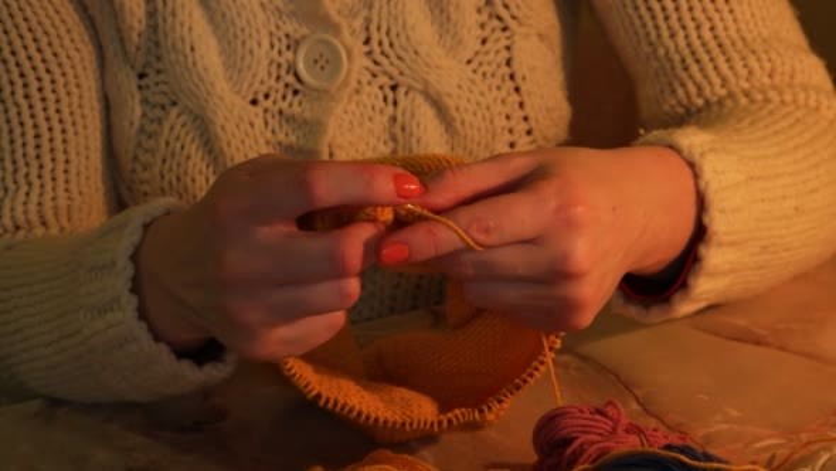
Looking at the knitting in progress seen at [421, 359], how wide is it?
Answer:
140 mm
The knitting in progress seen at [421, 359] — depth?
Answer:
671 mm
